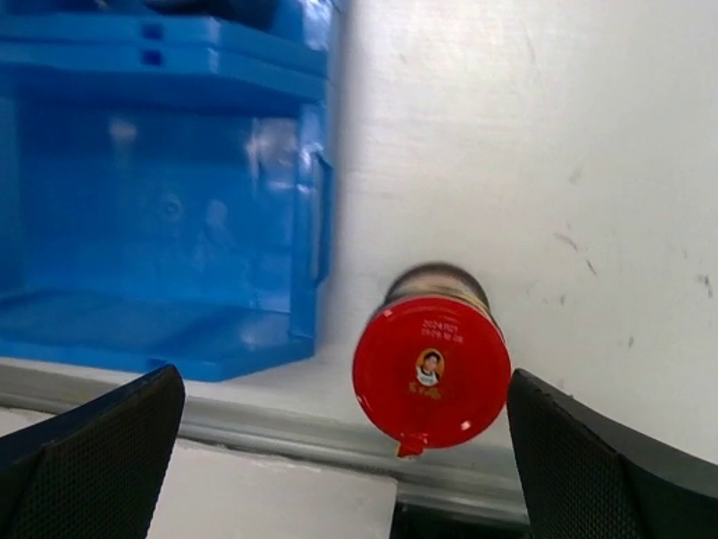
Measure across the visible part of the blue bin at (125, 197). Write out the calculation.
True size ≈ 15.1 cm
Edge pixels: (118, 368), (129, 41)
Size in the image = √((129 - 118)² + (368 - 41)²) = 327 px
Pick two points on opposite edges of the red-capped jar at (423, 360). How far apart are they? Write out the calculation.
True size ≈ 6.4 cm
Edge pixels: (355, 388), (499, 330)
Size in the image = √((499 - 355)² + (388 - 330)²) = 155 px
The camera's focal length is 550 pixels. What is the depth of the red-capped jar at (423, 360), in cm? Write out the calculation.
Distance from the camera = focal length · true size / size in the image = 550 · 6.4 / 155 = 22.7 cm
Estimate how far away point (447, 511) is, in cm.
38.1
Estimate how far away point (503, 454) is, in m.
0.37
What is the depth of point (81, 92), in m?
0.30
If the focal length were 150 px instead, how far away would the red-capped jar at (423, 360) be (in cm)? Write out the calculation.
Distance from the camera = focal length · true size / size in the image = 150 · 6.4 / 155 = 6.2 cm
